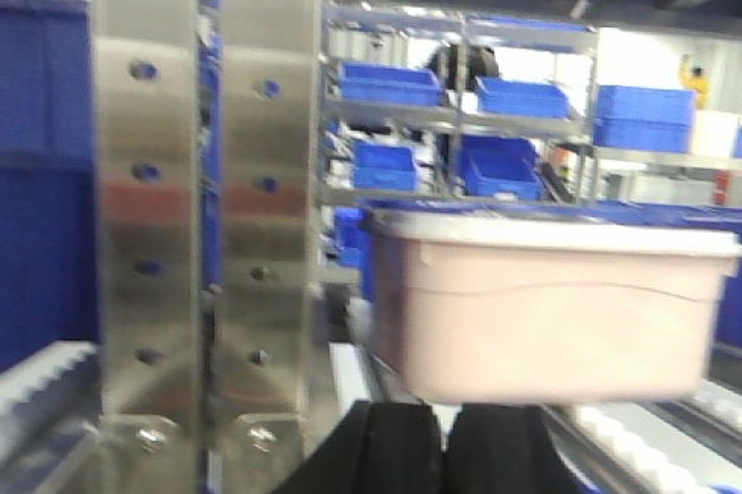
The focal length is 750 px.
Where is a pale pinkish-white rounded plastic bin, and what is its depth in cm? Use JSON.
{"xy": [501, 310], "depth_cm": 58.8}
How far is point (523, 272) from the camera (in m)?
0.586
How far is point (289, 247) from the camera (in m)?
0.416
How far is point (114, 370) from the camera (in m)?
0.405
